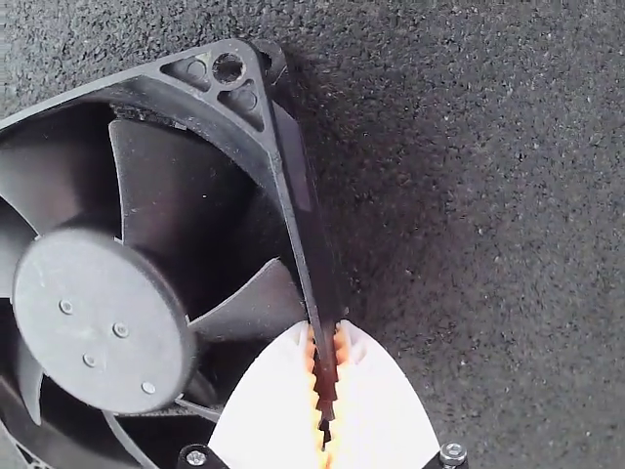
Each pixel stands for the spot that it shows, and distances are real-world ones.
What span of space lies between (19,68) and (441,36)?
3.97 inches

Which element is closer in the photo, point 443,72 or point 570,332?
point 443,72

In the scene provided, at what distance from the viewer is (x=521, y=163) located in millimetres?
110

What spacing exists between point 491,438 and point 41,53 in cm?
16.0

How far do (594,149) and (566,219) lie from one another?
18 millimetres

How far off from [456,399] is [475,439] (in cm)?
1.8

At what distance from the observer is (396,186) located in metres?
0.114

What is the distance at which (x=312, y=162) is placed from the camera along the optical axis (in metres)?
0.114

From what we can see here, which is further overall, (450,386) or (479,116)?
(450,386)

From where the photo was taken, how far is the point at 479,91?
0.344 ft

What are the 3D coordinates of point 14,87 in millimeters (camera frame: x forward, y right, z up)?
(109, -78, 40)

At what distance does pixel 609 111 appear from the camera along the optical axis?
0.103m

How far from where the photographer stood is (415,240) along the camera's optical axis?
0.391 ft

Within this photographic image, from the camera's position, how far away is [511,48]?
10.0 cm

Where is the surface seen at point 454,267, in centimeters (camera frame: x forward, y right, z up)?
(12.1, 3.1, -0.5)

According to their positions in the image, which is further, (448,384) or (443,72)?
(448,384)

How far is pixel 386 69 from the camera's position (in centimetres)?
10.5

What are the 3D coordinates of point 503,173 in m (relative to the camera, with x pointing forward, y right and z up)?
(0.111, 0.040, 0.016)

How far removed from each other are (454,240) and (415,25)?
0.160ft

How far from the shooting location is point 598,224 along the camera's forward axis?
11.3 cm

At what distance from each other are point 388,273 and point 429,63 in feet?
0.159
